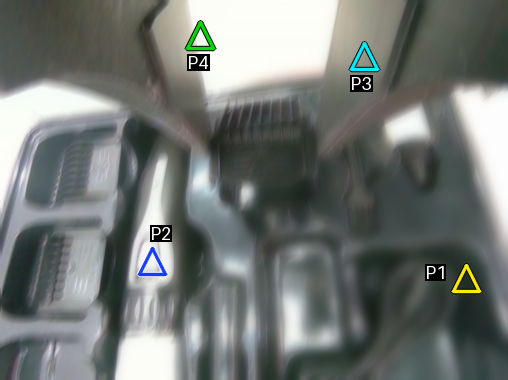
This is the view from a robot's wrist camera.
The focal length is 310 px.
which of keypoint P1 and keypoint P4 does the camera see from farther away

Keypoint P4

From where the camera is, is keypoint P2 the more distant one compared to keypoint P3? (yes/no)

Yes

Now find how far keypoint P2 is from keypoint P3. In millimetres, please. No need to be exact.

Around 135 mm

